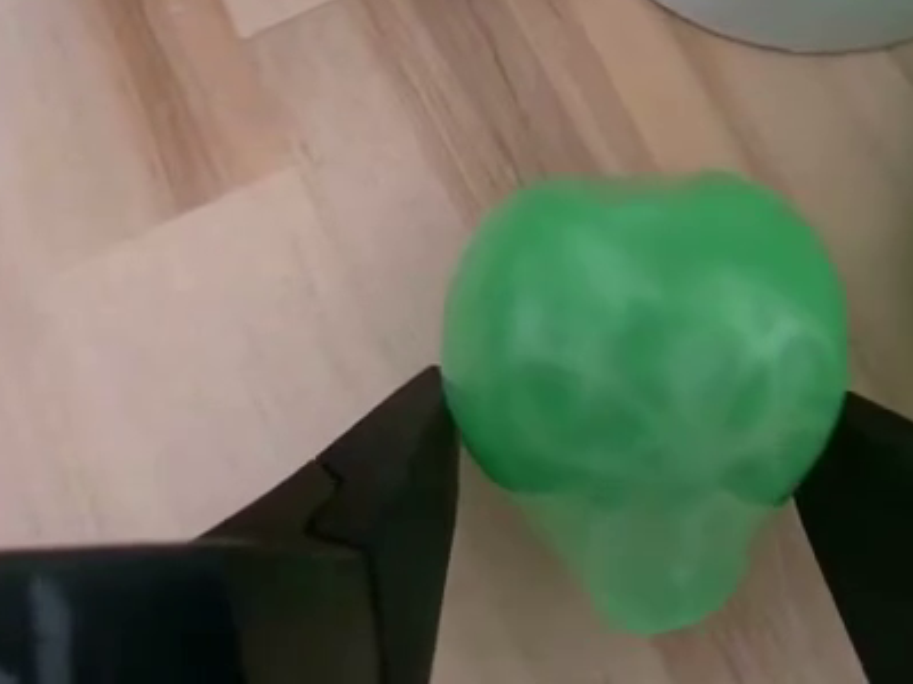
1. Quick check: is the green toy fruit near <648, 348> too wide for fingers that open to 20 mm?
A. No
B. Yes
B. Yes
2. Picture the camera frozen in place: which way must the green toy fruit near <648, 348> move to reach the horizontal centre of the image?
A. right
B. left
B. left
